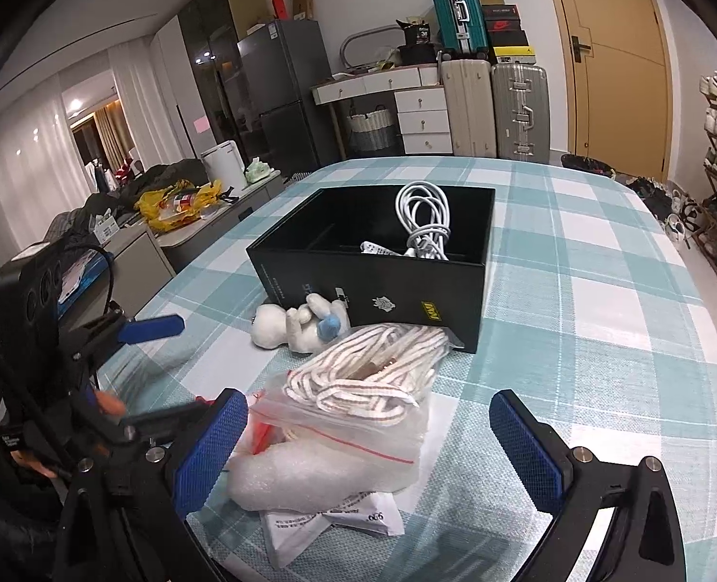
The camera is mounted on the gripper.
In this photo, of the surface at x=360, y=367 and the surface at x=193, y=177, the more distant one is the surface at x=193, y=177.
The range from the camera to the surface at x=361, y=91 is 171.5 cm.
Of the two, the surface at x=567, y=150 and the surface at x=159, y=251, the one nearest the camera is the surface at x=159, y=251.
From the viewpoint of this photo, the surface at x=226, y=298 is 31.0 cm away.
